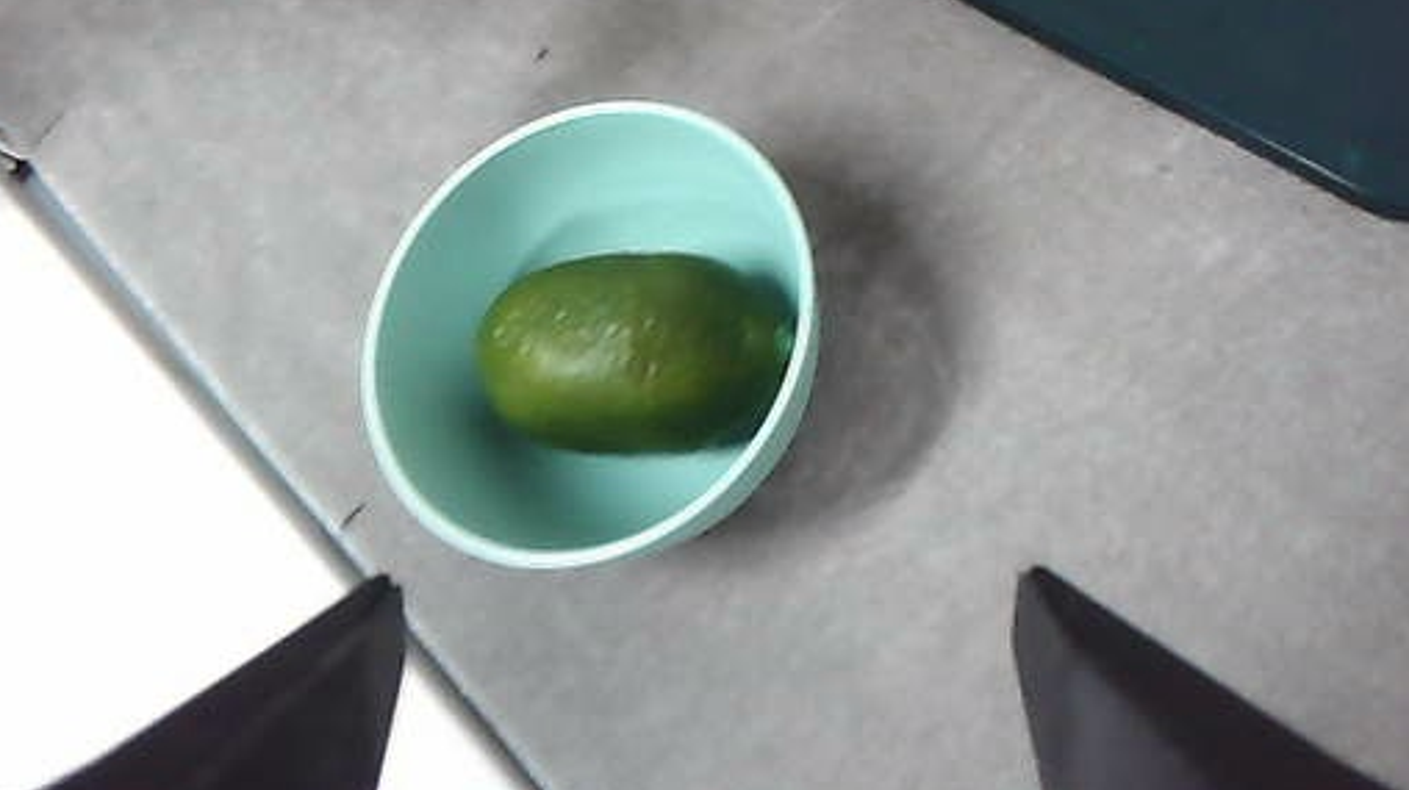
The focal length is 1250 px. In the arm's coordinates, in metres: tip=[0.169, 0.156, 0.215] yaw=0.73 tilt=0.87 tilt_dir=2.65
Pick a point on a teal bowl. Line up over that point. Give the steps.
Teal bowl: pixel (594, 178)
Spot straight below the gripper: (1021, 770)
Gap right in the image ≈ -0.094 m
Gap up in the image ≈ 0.153 m
Image right, in the arm's axes = (cos(yaw), sin(yaw)) = (cos(0.73), sin(0.73)) = (0.745, 0.667)
Image up, in the arm's axes = (-sin(yaw), cos(yaw)) = (-0.667, 0.745)
Move = gap right · image right + gap up · image up = -0.094 · (0.745, 0.667) + 0.153 · (-0.667, 0.745) = (-0.172, 0.051) m
New position = tip + move = (0.169, 0.156) + (-0.172, 0.051) = (-0.003, 0.207) m
Length of the move = √((-0.172)² + 0.051²) = 0.179 m
Lined up before the move (within 0.02 m)? 0.179 ≥ 0.02, so no
